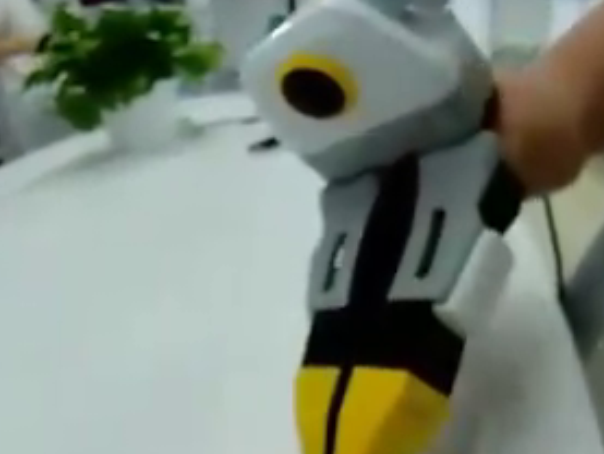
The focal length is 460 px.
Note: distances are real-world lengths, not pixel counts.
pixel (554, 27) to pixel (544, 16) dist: 0.16 m.
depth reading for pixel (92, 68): 0.72 m.
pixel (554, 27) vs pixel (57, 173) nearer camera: Pixel (57, 173).
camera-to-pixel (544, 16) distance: 4.24 m.
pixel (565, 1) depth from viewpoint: 4.08 m.
